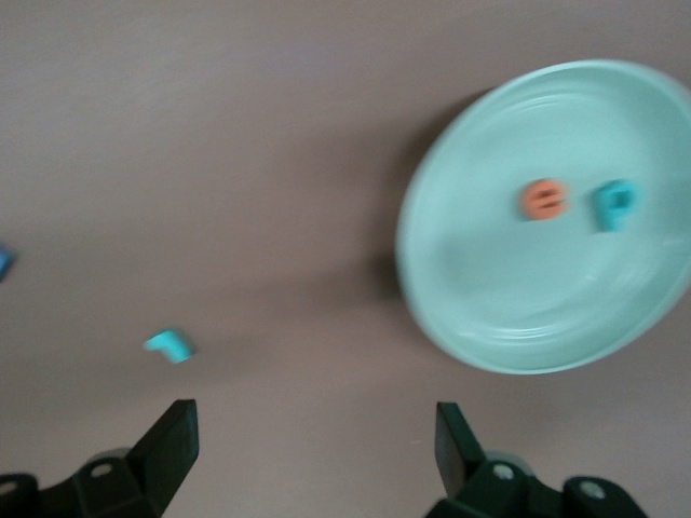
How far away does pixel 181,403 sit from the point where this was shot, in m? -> 0.142 m
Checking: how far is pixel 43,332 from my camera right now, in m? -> 0.278 m
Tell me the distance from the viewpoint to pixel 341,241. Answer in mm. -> 272 mm
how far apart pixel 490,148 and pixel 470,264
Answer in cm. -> 7.6 cm
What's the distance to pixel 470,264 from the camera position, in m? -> 0.280 m
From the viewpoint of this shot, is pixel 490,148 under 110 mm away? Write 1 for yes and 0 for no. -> 0
